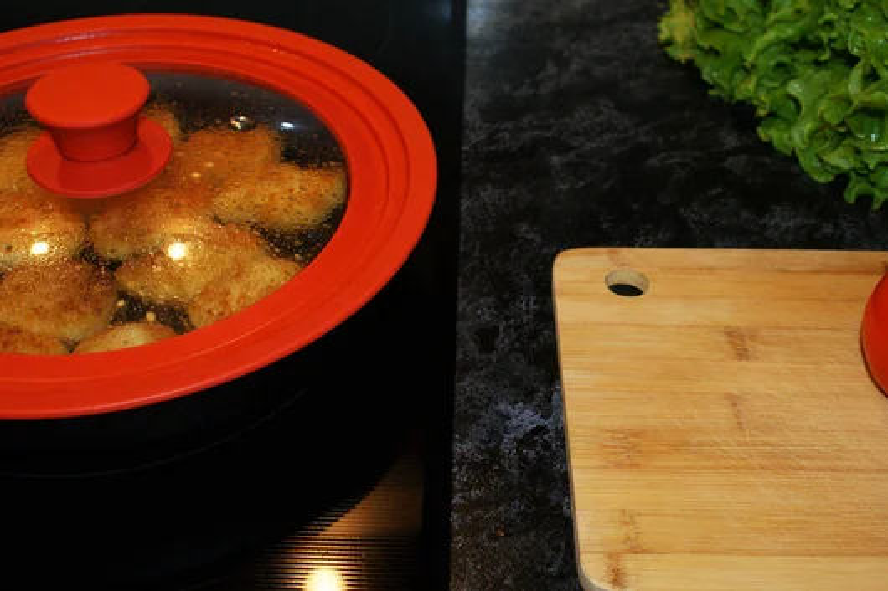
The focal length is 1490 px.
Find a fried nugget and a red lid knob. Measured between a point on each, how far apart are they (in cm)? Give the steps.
Fried nugget: at (188, 265), depth ≈ 67.1 cm
Red lid knob: at (94, 131), depth ≈ 65.9 cm
Difference in the image plane ≈ 7.1 cm
Depth difference = 67.1 − 65.9 = 1.2 cm
Straight-line distance = √(difference in the image plane² + depth difference²) = √(7.1² + 1.2²) = 7.2 cm
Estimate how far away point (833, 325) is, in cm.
72.6
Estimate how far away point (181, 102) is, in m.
0.760
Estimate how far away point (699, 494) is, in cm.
64.5
